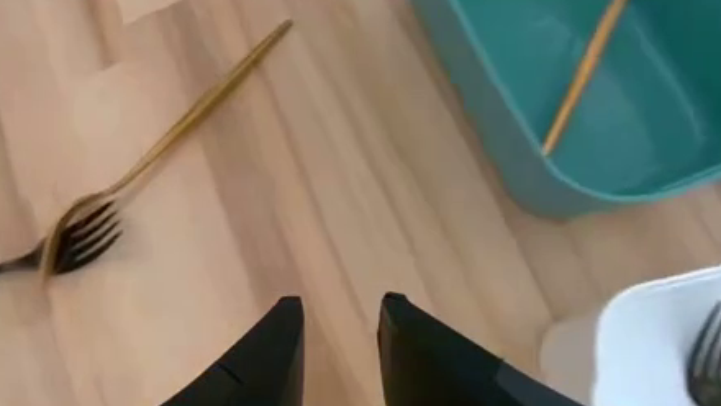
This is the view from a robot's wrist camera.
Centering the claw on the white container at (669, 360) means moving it 17.7cm right and 10.2cm down.
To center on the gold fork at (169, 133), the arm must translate left.
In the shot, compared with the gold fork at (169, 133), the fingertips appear lower.
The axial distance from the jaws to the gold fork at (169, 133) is 22.1cm.
